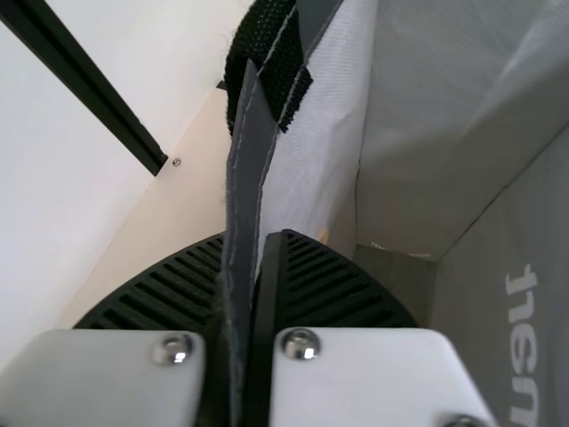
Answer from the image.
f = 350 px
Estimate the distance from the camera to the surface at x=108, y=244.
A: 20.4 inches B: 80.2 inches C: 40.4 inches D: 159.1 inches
A
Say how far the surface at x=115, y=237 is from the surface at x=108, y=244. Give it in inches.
0.5 inches
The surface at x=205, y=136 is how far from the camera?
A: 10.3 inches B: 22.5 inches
B
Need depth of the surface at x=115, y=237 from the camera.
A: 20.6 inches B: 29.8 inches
A
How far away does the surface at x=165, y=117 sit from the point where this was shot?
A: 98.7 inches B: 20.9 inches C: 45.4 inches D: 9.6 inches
B
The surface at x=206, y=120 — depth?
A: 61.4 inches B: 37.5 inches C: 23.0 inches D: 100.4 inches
C
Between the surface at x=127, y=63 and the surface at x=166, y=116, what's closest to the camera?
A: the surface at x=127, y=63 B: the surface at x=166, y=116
A
